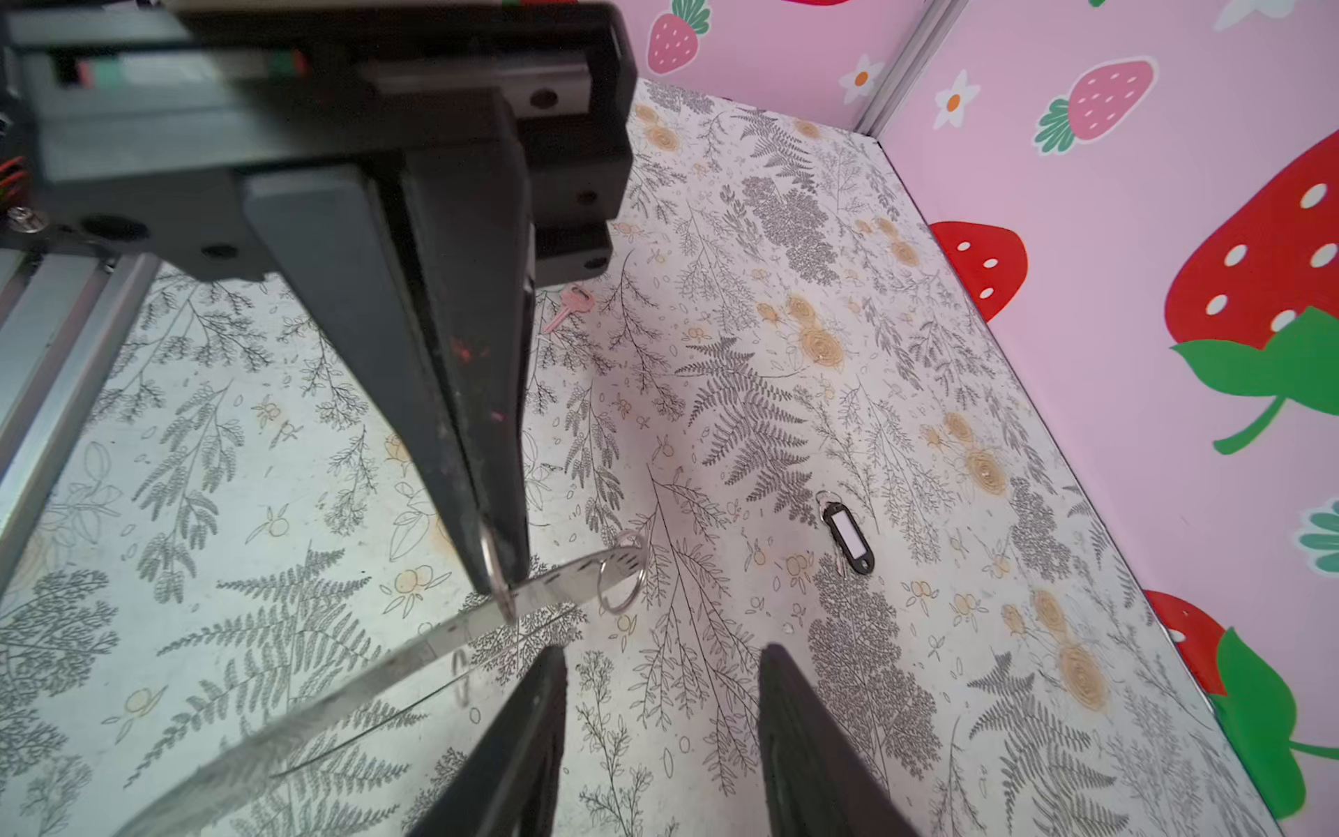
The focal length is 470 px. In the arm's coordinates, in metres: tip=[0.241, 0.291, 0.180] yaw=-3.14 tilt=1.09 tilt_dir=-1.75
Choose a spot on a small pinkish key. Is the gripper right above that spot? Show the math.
Small pinkish key: at (579, 300)
Going straight down, the gripper lands at: (543, 715)
Offset right in the image ~ -0.007 m (measured in the arm's xy plane; from this camera angle, the point appears right of the landing spot)
Offset up in the image ~ 0.256 m
Image right, in the arm's axes = (cos(yaw), sin(yaw)) = (cos(-3.14), sin(-3.14)) = (-1.000, -0.002)
Image up, in the arm's axes = (-sin(yaw), cos(yaw)) = (0.002, -1.000)
Move = offset right * image right + offset up * image up = -0.007 * (-1.000, -0.002) + 0.256 * (0.002, -1.000) = (0.008, -0.256) m
Goal = tip + move = (0.241, 0.291) + (0.008, -0.256) = (0.249, 0.035) m
Length of the move = sqrt(0.008**2 + (-0.256)**2) = 0.256 m
Lined up (within 0.02 m)? 0.256 >= 0.02, so no
